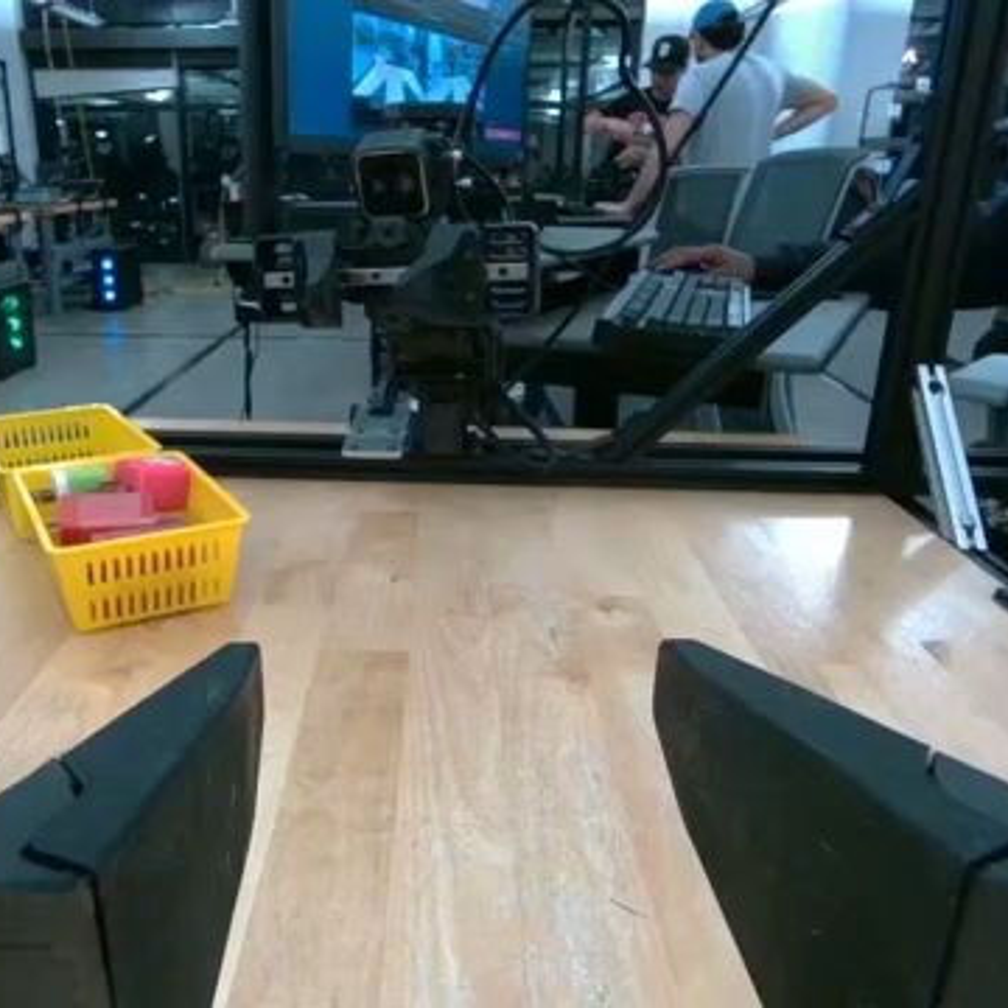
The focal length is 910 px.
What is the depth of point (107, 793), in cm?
6.9
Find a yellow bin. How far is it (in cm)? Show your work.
Location: (135, 578)
Opposite edges: (43, 551), (246, 526)
Apparent size = sqrt((246 - 43)**2 + (551 - 526)**2) = 205 px
Real size ~ 10.8 cm
Depth = focal length * real size / apparent size = 910 * 10.8 / 205 = 47.9 cm
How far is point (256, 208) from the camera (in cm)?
115.5
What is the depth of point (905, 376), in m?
0.693
